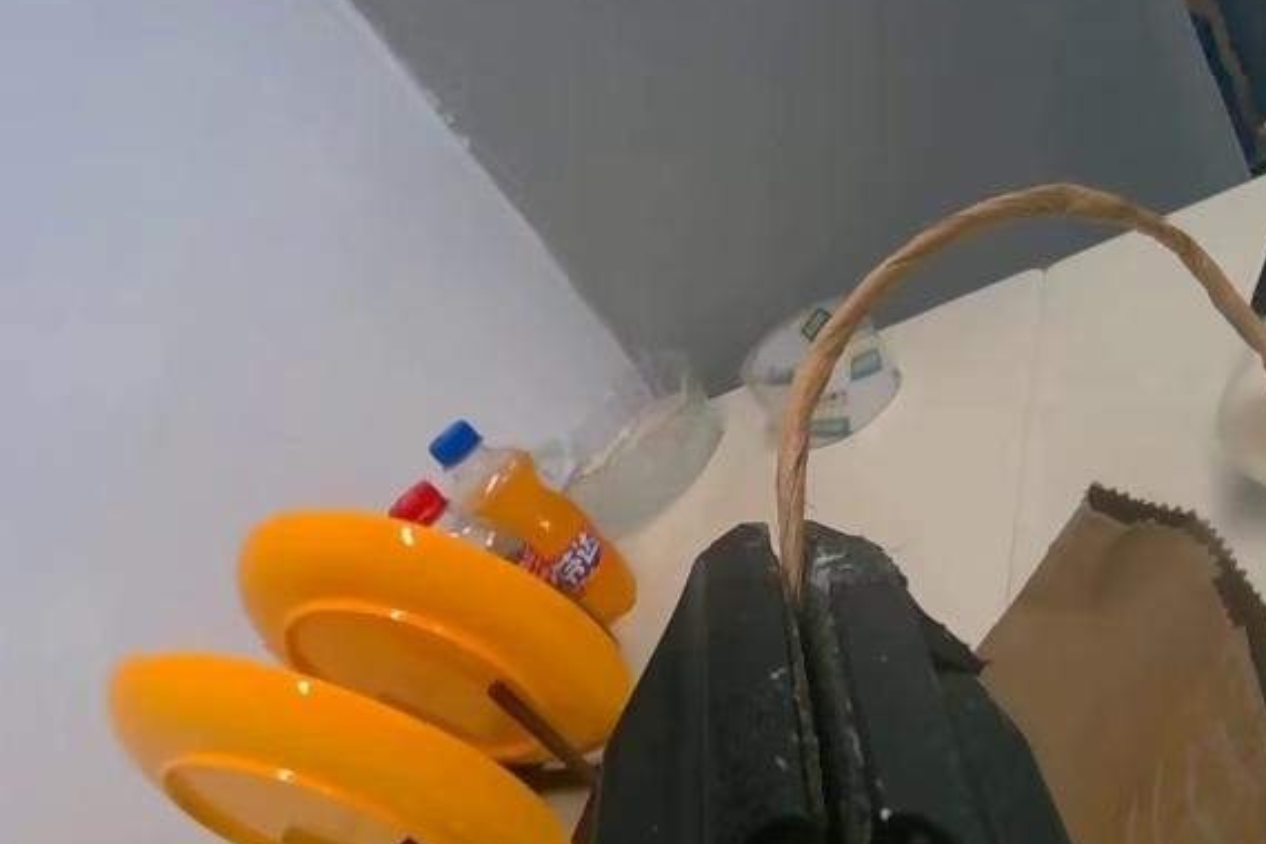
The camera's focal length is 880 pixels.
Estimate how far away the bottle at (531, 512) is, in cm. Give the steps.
Real span ≈ 15.7 cm
Opposite edges: (436, 440), (634, 590)
Span in pixels = √((634 − 436)² + (590 − 440)²) = 248 px
Distance = focal length × real span ÷ span in pixels = 880 × 15.7 ÷ 248 = 55.7 cm
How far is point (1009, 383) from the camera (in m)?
0.496
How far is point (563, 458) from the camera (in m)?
0.709
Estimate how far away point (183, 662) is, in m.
0.292
